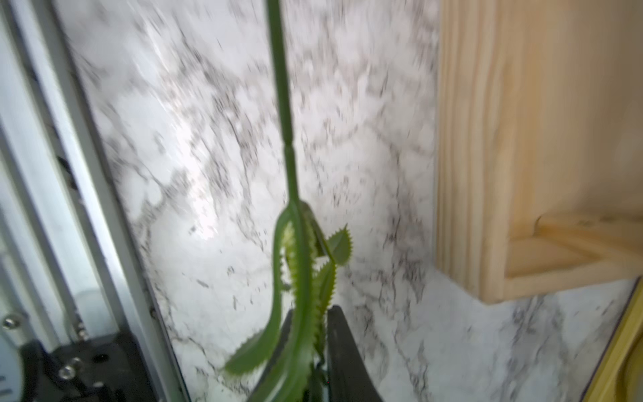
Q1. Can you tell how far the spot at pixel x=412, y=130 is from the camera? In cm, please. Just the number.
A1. 17.6

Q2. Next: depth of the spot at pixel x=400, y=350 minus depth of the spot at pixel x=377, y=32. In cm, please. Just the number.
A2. 4.7

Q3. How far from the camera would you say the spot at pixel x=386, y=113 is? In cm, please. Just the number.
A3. 17.3

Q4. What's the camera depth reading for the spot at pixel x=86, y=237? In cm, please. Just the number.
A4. 15.7

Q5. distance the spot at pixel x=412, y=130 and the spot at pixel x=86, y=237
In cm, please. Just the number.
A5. 24.9

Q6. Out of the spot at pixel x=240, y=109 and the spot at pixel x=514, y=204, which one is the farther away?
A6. spot at pixel x=514, y=204

